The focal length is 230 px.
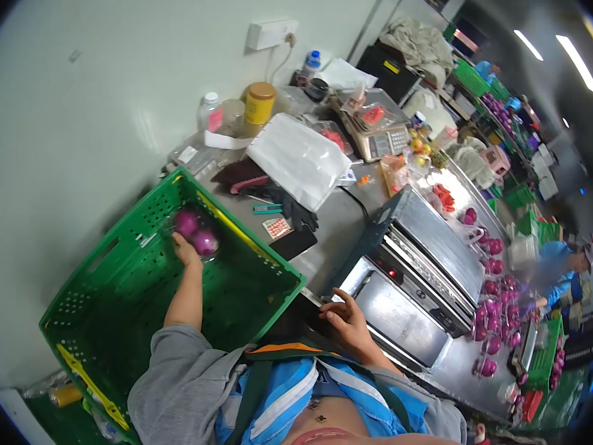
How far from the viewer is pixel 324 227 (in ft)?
2.377

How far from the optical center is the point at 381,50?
1.295 m

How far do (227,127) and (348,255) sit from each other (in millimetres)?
612

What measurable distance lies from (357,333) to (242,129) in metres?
0.738

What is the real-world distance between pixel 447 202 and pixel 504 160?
1451mm

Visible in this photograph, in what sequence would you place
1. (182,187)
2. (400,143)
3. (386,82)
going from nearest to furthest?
1. (182,187)
2. (400,143)
3. (386,82)

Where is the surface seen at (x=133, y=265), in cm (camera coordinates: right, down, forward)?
(-47.9, 13.1, 53.7)

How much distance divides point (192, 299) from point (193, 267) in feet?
0.306

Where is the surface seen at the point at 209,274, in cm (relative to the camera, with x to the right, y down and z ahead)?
(-24.7, 15.0, 60.6)

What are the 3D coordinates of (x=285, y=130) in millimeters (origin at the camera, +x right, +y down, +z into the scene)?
(-33, -270, 633)

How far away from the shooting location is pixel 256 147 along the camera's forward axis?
2.080 ft

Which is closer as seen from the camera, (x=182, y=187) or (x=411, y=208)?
(x=182, y=187)

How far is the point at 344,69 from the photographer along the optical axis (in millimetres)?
1088

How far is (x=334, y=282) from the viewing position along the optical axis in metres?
0.644

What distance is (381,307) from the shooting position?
0.562m

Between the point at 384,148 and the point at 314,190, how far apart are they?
18.21 inches

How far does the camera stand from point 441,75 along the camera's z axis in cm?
137.7

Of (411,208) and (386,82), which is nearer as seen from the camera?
(411,208)

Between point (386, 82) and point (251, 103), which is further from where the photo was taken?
point (386, 82)

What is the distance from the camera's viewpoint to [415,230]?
613mm

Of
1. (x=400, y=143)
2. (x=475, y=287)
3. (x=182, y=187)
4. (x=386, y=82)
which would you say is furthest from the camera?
(x=386, y=82)

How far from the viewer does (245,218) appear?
2.199 ft

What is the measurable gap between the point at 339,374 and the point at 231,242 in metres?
0.497
